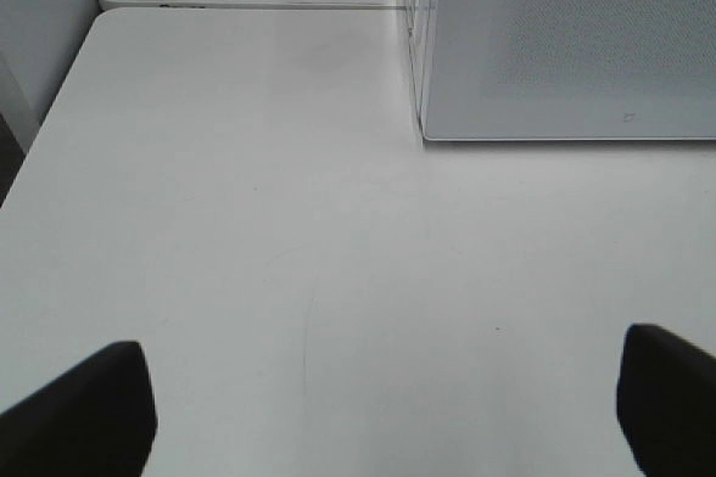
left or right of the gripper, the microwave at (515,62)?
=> right
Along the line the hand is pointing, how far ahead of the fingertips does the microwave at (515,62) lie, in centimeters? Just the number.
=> 41.6
